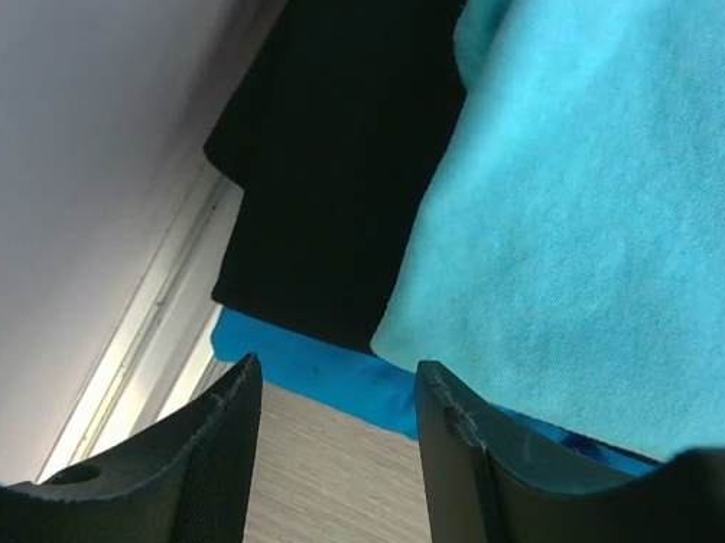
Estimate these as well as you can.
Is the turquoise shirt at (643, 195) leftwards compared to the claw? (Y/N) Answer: N.
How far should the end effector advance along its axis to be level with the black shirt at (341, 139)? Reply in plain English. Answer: It's 6.4 centimeters.
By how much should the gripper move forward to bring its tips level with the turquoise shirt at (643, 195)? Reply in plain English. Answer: 2.2 centimeters from the fingertips.
